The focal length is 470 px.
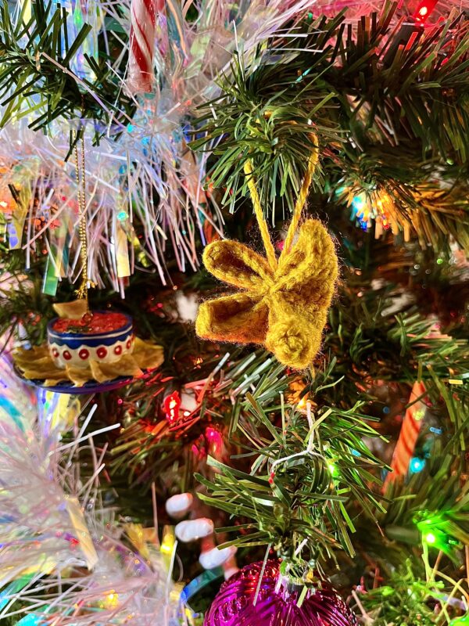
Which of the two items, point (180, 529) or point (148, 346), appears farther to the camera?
point (148, 346)

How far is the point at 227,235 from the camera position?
17.1 inches

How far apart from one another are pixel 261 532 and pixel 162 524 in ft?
0.77

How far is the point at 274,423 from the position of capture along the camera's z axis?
1.44ft

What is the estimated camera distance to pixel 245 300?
0.85 ft

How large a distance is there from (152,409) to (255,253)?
0.29 m

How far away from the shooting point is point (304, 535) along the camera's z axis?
24 cm

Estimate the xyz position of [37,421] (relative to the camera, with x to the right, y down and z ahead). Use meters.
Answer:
(-0.17, 0.10, 0.41)

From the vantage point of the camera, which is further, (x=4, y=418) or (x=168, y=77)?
(x=4, y=418)

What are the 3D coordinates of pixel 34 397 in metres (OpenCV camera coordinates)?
(-0.22, 0.09, 0.51)

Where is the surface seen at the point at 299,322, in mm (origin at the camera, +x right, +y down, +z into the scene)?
(32, 5, 232)

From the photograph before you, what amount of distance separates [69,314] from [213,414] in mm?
165

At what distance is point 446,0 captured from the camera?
1.11 feet

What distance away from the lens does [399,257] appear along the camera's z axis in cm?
44

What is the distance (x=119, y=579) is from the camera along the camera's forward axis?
0.36m

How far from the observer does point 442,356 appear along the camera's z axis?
35 centimetres

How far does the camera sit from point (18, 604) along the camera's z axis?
0.42 metres

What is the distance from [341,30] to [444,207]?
6.4 inches

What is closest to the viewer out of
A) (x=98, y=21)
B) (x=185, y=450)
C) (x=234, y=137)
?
(x=234, y=137)

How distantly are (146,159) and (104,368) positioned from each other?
7.1 inches

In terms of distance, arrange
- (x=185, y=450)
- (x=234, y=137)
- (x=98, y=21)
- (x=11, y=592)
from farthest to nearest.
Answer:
(x=185, y=450) > (x=11, y=592) > (x=98, y=21) > (x=234, y=137)

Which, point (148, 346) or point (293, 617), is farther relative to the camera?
point (148, 346)

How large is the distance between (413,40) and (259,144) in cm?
11
